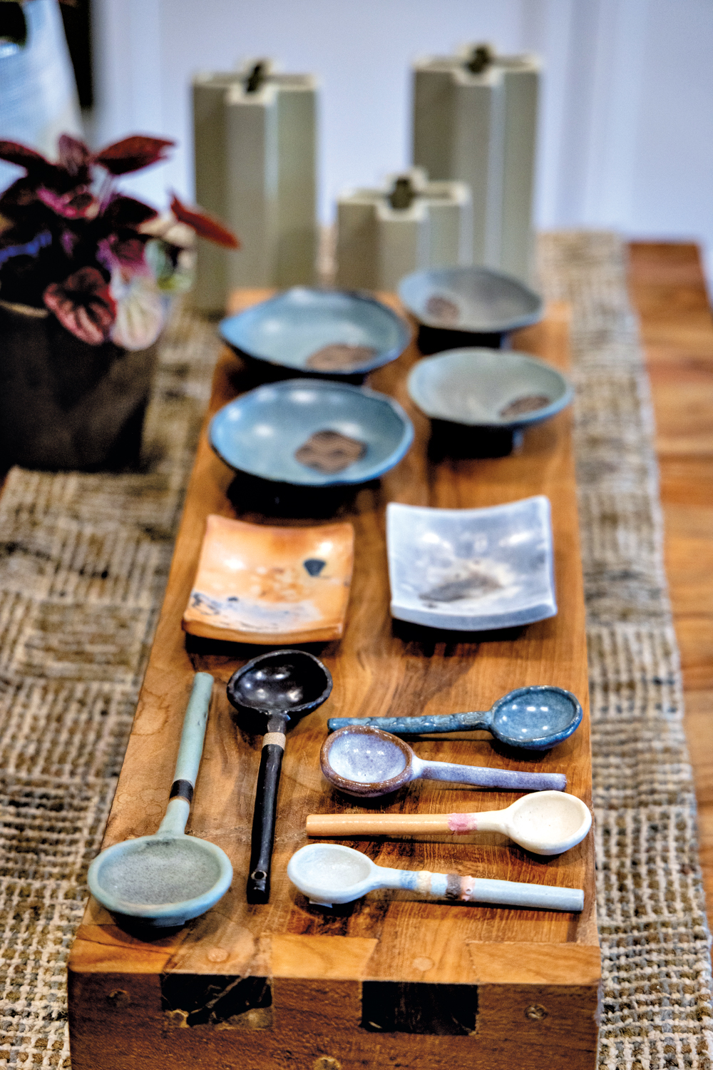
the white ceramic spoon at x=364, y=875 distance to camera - 78.8 centimetres
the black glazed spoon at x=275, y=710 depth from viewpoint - 86.8 centimetres
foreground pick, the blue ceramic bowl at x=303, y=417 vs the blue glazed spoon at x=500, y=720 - The blue glazed spoon
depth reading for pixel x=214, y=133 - 145.3 centimetres
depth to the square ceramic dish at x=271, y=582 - 98.5 centimetres
